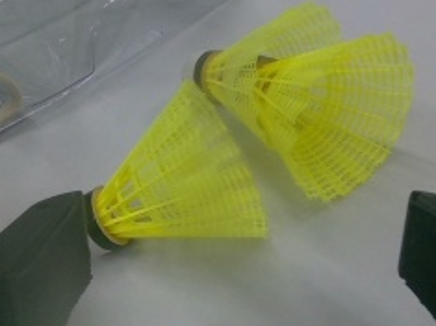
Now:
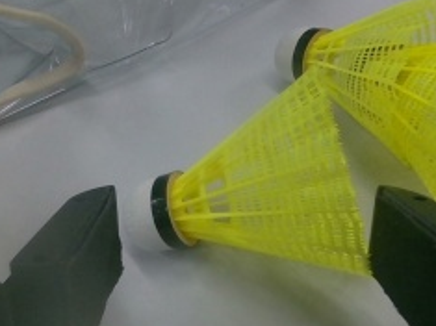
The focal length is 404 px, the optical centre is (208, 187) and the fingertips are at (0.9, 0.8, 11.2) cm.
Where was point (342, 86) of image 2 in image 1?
[229, 99]
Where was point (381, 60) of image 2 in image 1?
[253, 75]
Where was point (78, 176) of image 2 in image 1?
[24, 200]
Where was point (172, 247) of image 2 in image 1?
[108, 249]
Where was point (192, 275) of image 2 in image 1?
[129, 270]
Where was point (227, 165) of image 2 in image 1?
[133, 171]
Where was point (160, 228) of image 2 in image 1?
[93, 236]
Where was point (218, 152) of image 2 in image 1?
[126, 163]
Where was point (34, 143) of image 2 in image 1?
out of view
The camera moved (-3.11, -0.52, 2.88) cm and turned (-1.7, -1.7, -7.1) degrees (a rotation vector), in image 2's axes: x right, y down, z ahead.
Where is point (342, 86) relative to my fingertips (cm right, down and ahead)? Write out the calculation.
Same point in image 1: (229, 99)
Lens distortion: small
Corrected for the turn = (229, 99) rotated by (1.7, 1.7, 7.1) degrees = (253, 90)
Parallax in x = 253 − 342 = -89 px
Pixels from centre = 253 − 208 = 45 px
Depth = (focal length × move right − pixels from centre × move ahead) / parallax = (404 × (-3.11) − 45 × 2.88) / (-89) = (-1256.44 − 129.6) / (-89) = -1386.04 / (-89) = 15.6 cm
Right of the camera = (x − centre x) × depth / focal length = (342 − 208) × 15.6 / 404 = 5.2 cm
Down from the camera = (y − centre y) × depth / focal length = (86 − 187) × 15.6 / 404 = -3.9 cm
Offset = (right, down, depth) − fingertips = (5.2, -3.9, 15.6) − (0.9, 0.8, 11.2) = (4.3, -4.7, 4.4) cm
Would closing now pinch that exact spot? no
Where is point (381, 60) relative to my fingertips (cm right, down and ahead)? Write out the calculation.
Same point in image 1: (253, 75)
Lens distortion: small
Corrected for the turn = (253, 75) rotated by (1.7, 1.7, 7.1) degrees = (280, 69)
Parallax in x = 280 − 381 = -101 px
Pixels from centre = 280 − 208 = 72 px
Depth = (focal length × move right − pixels from centre × move ahead) / parallax = (404 × (-3.11) − 72 × 2.88) / (-101) = (-1256.44 − 207.36) / (-101) = -1463.8 / (-101) = 14.5 cm
Right of the camera = (x − centre x) × depth / focal length = (381 − 208) × 14.5 / 404 = 6.2 cm
Down from the camera = (y − centre y) × depth / focal length = (60 − 187) × 14.5 / 404 = -4.6 cm
Offset = (right, down, depth) − fingertips = (6.2, -4.6, 14.5) − (0.9, 0.8, 11.2) = (5.3, -5.4, 3.3) cm
Would closing now pinch that exact spot? no
